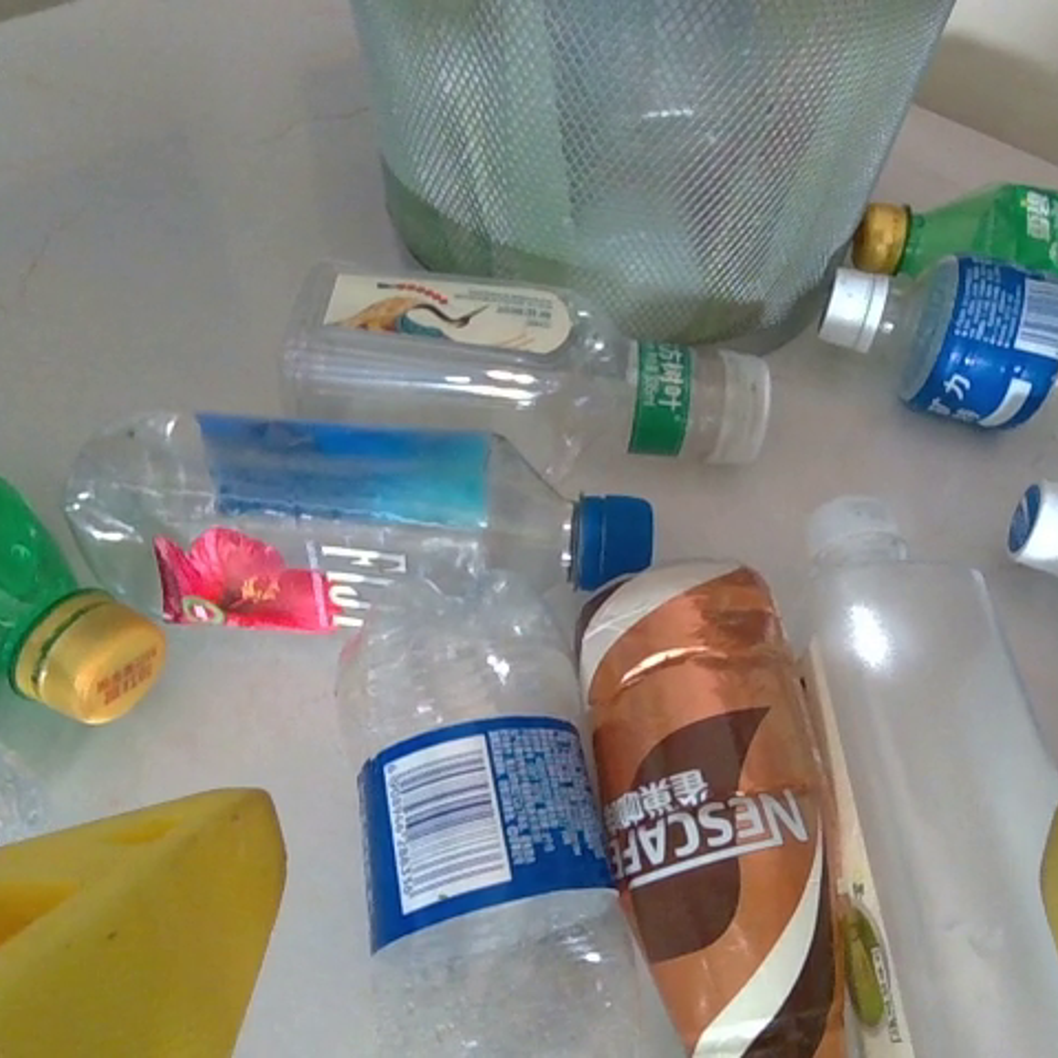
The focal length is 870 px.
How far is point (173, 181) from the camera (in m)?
0.403
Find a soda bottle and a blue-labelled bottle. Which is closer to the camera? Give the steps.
Soda bottle: pixel (214, 519), depth ~ 23.3 cm
Blue-labelled bottle: pixel (990, 342), depth ~ 32.1 cm
Comparison: 23.3 < 32.1
Closer to the camera: soda bottle
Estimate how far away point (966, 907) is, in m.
0.192
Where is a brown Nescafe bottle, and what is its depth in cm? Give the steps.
Location: (706, 750)
Opposite edges: (608, 833), (820, 801)
Size in the image = sqrt((820 - 608)**2 + (833 - 801)**2) = 214 px
True size ~ 5.1 cm
Distance from the camera = focal length * true size / size in the image = 870 * 5.1 / 214 = 20.7 cm
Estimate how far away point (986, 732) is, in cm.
21.8
